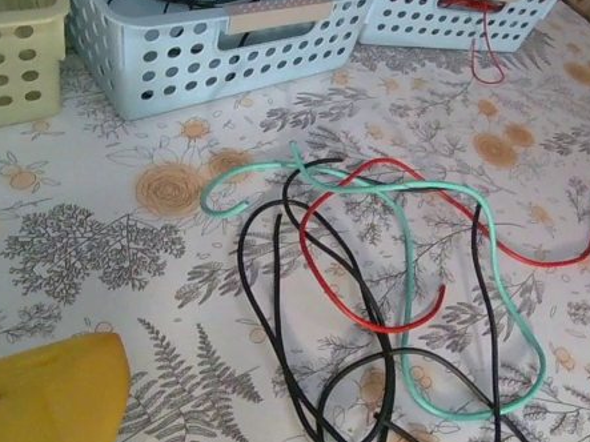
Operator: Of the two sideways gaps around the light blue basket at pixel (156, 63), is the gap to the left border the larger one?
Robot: no
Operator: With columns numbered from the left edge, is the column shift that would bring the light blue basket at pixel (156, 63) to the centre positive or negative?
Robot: positive
